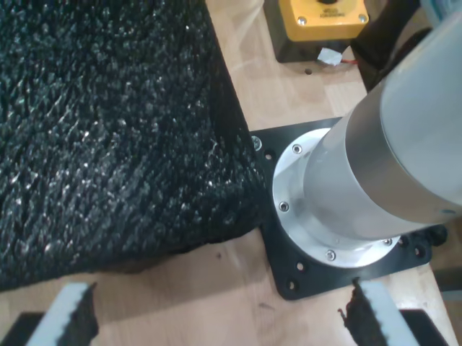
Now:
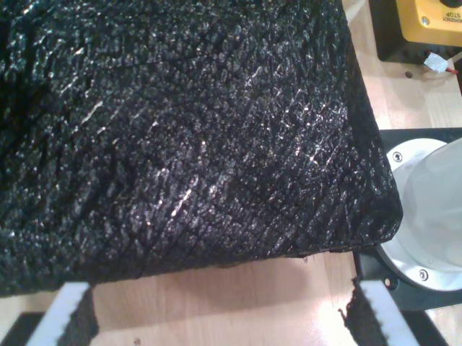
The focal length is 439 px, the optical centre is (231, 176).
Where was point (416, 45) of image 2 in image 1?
[303, 44]
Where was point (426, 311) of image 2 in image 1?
[340, 289]
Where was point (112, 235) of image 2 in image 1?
out of view
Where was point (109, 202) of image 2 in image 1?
out of view
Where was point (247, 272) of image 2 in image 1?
[161, 273]
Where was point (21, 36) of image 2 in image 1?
out of view
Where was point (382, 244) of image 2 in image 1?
[286, 230]
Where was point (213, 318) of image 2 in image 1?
[130, 319]
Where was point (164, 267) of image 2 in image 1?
[36, 273]
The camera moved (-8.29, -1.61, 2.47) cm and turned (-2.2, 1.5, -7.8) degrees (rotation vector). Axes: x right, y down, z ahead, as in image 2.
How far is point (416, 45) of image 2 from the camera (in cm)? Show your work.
In image 1: (303, 44)
Lens distortion: small
With the camera's turn undone = (303, 44) rotated by (2.2, -1.5, 7.8) degrees = (311, 36)
Parallax in x = 311 - 416 = -105 px
Pixels from centre = 311 - 231 = 80 px
Depth = (focal length * move right - pixels from centre * move ahead) / parallax = (439 * (-8.29) - 80 * 2.47) / (-105) = (-3639.31 - 197.6) / (-105) = -3836.91 / (-105) = 36.5 cm
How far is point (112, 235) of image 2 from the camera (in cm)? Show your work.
In image 1: out of view, so can't triangulate
Depth: about 20.3 cm
